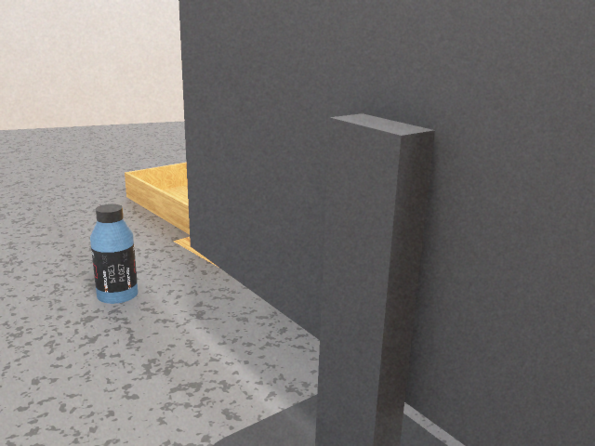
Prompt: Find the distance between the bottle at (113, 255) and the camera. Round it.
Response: 66 centimetres

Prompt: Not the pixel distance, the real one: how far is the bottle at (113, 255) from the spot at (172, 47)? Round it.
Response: 335 centimetres

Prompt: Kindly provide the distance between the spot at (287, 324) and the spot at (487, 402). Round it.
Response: 36 centimetres

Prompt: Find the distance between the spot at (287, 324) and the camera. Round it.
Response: 64 centimetres

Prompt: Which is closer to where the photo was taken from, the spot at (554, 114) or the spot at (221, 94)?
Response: the spot at (554, 114)

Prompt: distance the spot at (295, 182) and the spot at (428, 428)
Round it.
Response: 25 centimetres

